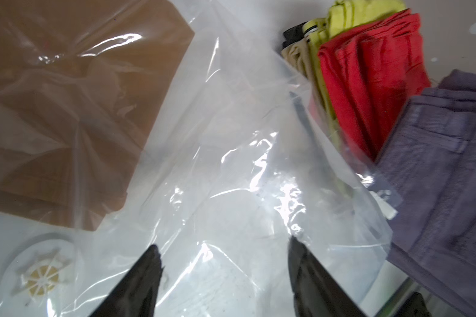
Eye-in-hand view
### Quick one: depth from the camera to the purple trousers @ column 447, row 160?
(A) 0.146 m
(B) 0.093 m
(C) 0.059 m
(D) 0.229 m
(D) 0.229 m

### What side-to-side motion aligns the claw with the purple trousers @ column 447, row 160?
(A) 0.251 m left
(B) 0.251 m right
(B) 0.251 m right

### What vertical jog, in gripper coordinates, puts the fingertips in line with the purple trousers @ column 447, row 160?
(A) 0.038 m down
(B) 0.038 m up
(A) 0.038 m down

